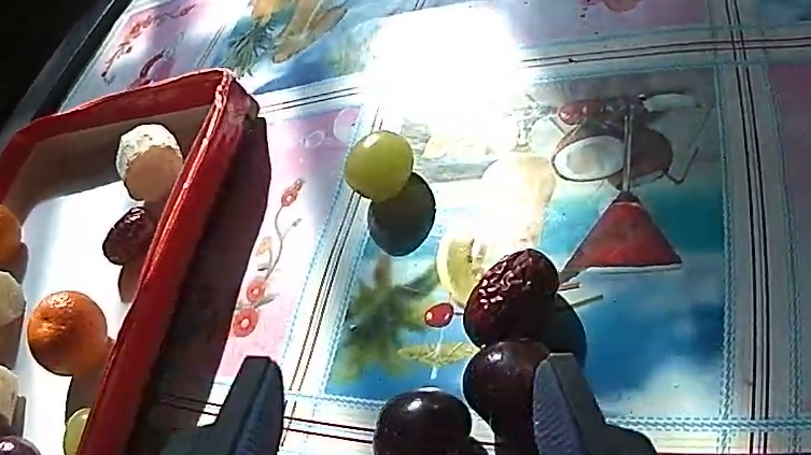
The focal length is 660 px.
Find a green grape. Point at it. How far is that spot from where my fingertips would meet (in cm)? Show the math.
Where the fingertips would meet: pixel (410, 390), depth ≈ 12.9 cm
Green grape: pixel (379, 166), depth ≈ 23.3 cm
Ahead = object depth - fingertip depth = 23.3 - 12.9 = 10.4 cm
Right of the fingertips ≈ -1.0 cm
Down from the fingertips ≈ -5.1 cm
Distance = sqrt(ahead^2 + right^2 + down^2) = sqrt(10.4^2 + (-1.0)^2 + (-5.1)^2) = 11.6 cm
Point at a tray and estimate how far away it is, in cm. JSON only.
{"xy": [56, 175], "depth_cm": 37.1}
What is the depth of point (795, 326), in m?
0.156
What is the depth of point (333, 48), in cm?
32.0
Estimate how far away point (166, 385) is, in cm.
23.8
